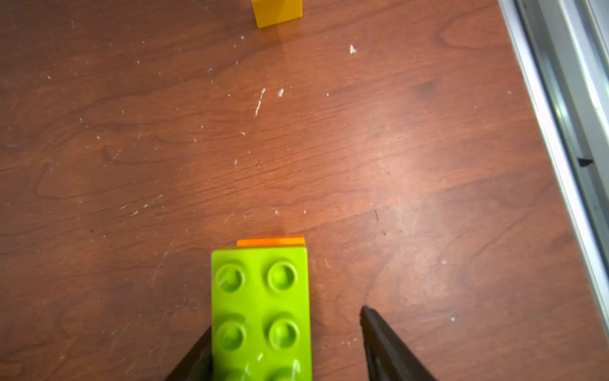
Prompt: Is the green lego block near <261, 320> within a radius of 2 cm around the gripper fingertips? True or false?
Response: false

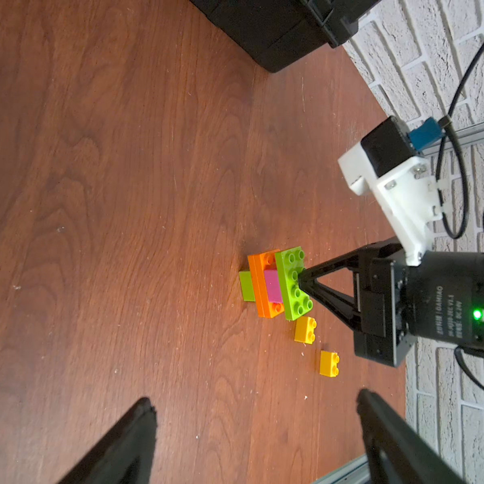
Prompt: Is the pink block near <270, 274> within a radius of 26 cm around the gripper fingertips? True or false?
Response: true

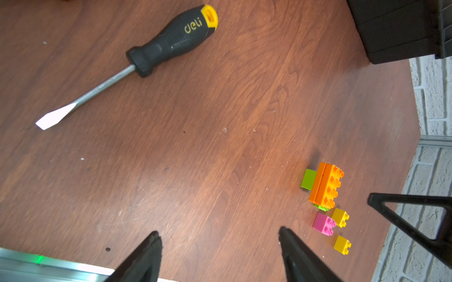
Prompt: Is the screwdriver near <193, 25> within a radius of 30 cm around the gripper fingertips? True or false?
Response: true

